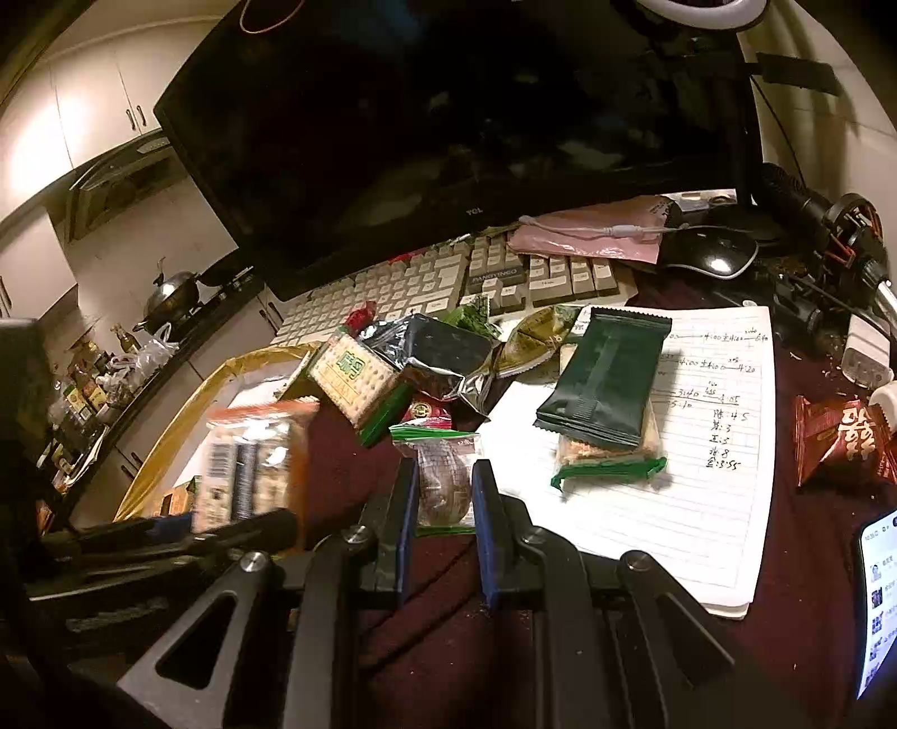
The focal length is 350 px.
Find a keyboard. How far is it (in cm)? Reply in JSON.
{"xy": [443, 277], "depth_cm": 33.9}
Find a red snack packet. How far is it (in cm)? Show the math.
Location: (425, 411)
Opposite edges: (408, 407), (452, 419)
Size in pixels = sqrt((452 - 408)^2 + (419 - 407)^2) = 46 px
Actual size: about 3.0 cm
Depth = focal length * actual size / size in pixels = 350 * 3.0 / 46 = 22.8 cm
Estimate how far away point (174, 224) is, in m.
1.16
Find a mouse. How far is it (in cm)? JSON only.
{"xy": [711, 252], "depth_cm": 18.9}
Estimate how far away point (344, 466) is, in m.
0.23
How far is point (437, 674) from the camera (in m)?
0.10
